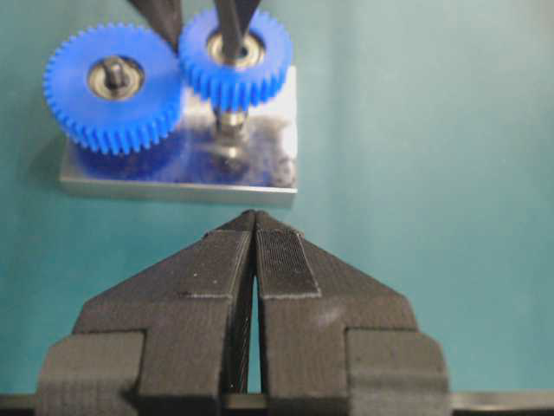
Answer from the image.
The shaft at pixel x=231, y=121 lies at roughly 14.1 in from the camera.
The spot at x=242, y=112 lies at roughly 14.0 in from the camera.
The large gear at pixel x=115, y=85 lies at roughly 13.0 in from the camera.
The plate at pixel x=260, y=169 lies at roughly 14.5 in from the camera.
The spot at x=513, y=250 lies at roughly 14.9 in from the camera.
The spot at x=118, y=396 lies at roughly 2.8 in from the camera.
